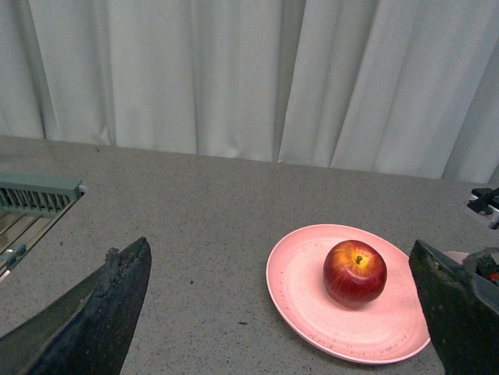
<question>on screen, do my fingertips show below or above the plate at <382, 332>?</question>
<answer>In the picture, the fingertips are above the plate at <382, 332>.</answer>
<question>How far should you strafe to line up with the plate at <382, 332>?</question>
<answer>My estimate is 15.6 centimeters right.</answer>
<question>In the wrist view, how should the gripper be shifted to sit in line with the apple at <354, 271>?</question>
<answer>12.0 centimeters right and 20.9 centimeters down should do it.</answer>
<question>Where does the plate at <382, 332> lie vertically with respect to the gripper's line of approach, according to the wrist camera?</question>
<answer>Estimate: 27.5 centimeters down.</answer>
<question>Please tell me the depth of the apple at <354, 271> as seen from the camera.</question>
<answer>38.3 centimeters.</answer>
